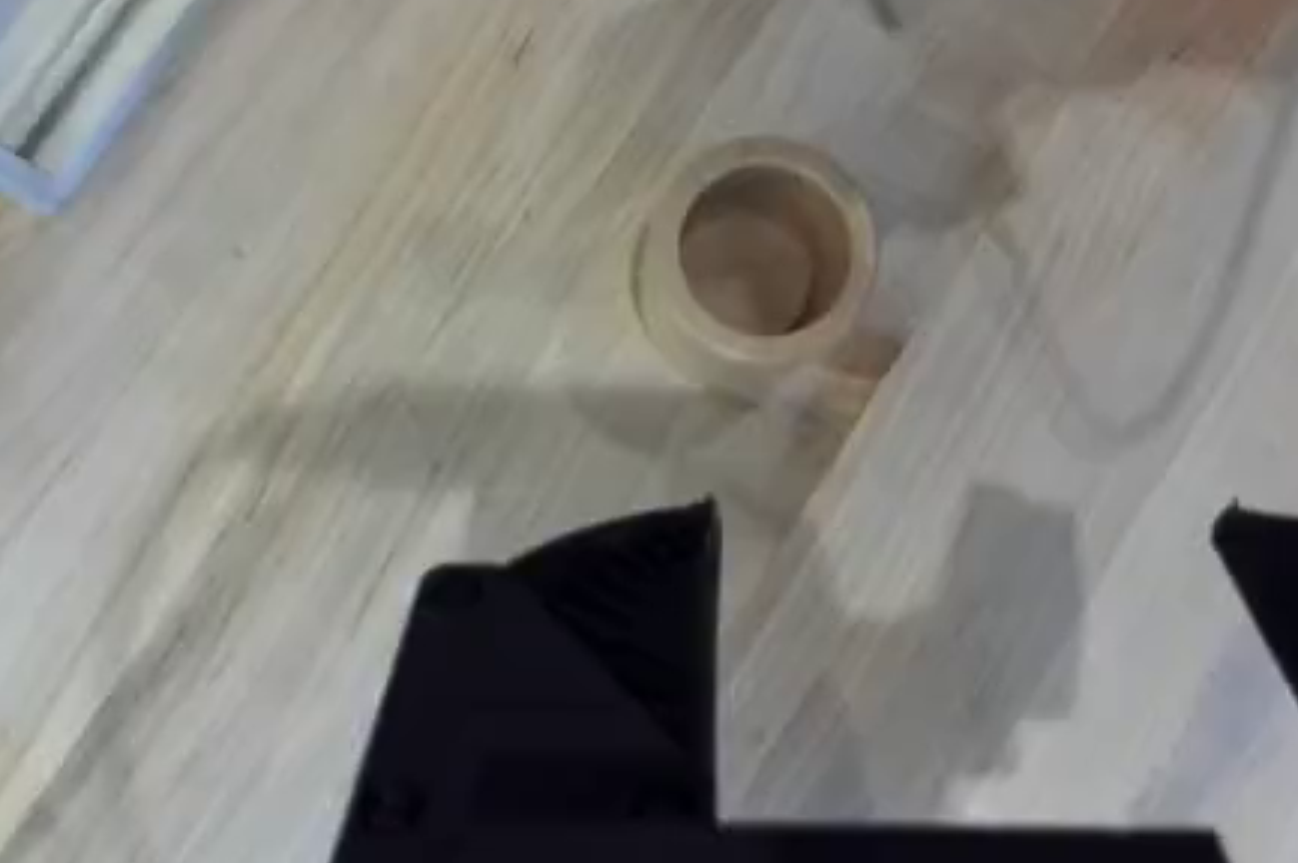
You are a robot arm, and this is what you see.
Measured across, the tan-brown wooden cup at (756, 235) comes to fifty-nine millimetres.
Measured from the camera, the tan-brown wooden cup at (756, 235) is three hundred twenty-three millimetres away.
